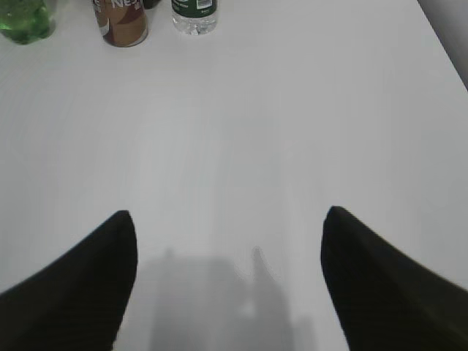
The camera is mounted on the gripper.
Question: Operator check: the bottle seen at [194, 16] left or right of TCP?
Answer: From what I can see, left.

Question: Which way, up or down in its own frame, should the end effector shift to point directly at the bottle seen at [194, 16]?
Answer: It's up.

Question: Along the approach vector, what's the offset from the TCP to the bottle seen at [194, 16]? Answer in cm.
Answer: Estimated 28.3 cm.

